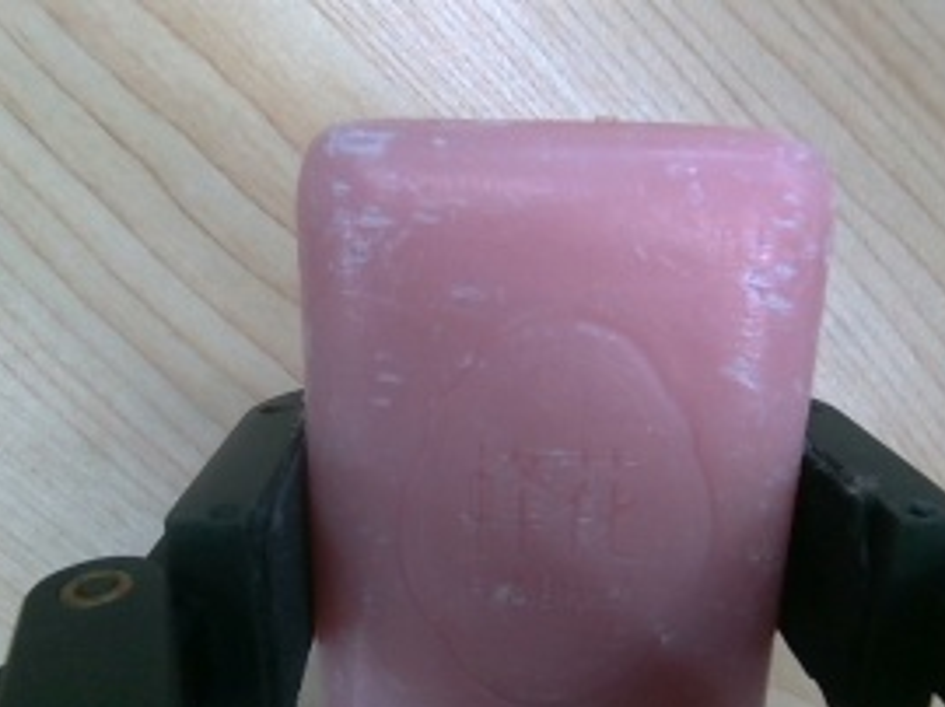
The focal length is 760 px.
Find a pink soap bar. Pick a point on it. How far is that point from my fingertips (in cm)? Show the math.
Where the fingertips would meet: at (552, 463), depth ≈ 11.2 cm
Pink soap bar: at (561, 271), depth ≈ 6.8 cm
Forward = object depth − fingertip depth = 6.8 − 11.2 = -4.4 cm
Right of the fingertips ≈ -0.3 cm
Down from the fingertips ≈ -2.0 cm
Total distance = √(forward² + right² + down²) = √((-4.4)² + (-0.3)² + (-2.0)²) = 4.8 cm
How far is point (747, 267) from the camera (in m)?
0.067
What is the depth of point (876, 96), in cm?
13.1
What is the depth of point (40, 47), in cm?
12.6
